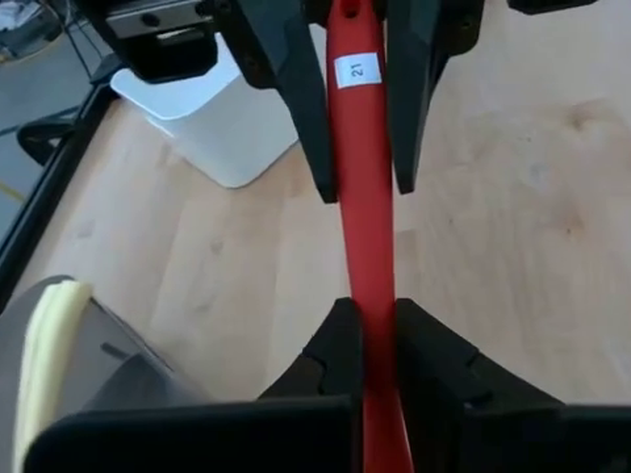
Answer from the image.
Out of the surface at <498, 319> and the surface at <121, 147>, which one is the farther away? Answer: surface at <121, 147>
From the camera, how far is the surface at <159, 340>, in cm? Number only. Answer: 28.9
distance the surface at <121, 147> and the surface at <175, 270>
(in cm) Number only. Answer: 20.7
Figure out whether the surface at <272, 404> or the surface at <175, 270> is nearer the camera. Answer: surface at <272, 404>
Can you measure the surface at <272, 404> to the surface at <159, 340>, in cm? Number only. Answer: 27.7
